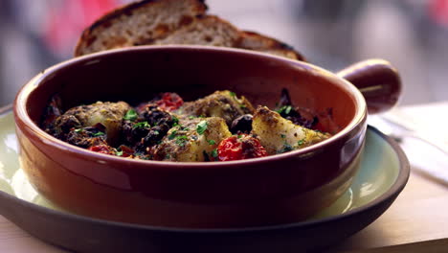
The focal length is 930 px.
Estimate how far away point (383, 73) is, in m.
0.594
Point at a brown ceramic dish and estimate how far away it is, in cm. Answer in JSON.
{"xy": [198, 181], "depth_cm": 42.6}
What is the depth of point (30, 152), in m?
0.466
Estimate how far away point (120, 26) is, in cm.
65.7
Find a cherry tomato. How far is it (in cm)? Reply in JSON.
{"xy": [240, 148], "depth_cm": 47.2}
